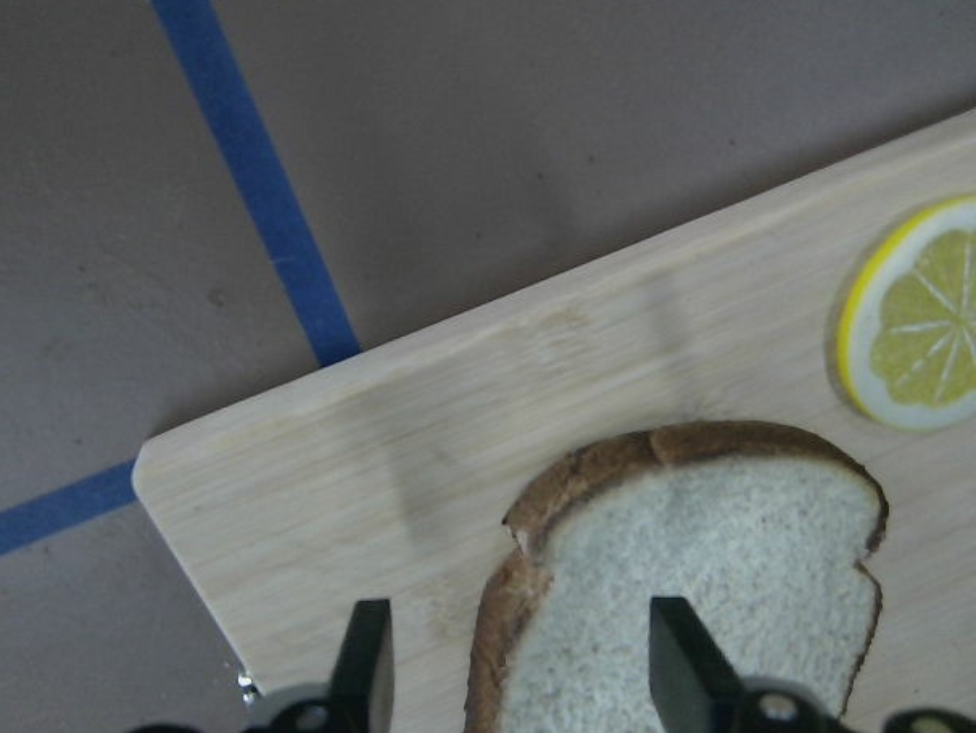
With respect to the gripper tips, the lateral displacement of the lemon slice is 0.091 m to the right.
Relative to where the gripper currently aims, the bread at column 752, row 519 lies 0.055 m to the right and 0.021 m up.
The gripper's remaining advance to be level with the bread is 0.016 m.
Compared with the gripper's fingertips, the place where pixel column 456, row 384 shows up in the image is higher.
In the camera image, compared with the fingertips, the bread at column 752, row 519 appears higher.
